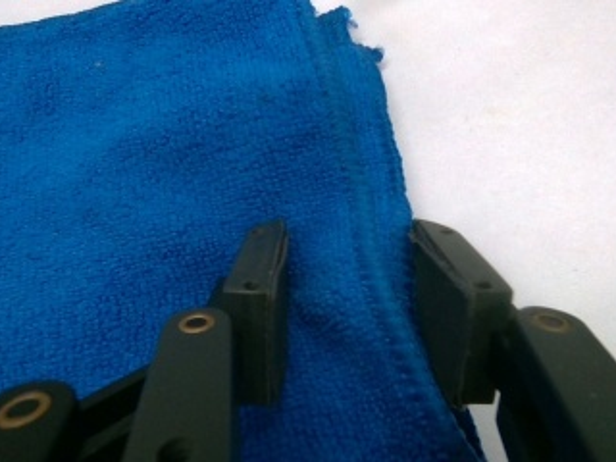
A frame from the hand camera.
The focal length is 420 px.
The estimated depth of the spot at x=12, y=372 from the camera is 4 inches.
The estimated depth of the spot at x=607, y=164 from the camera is 5 inches.
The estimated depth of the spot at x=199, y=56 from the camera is 5 inches.
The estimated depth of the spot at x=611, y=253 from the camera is 4 inches.
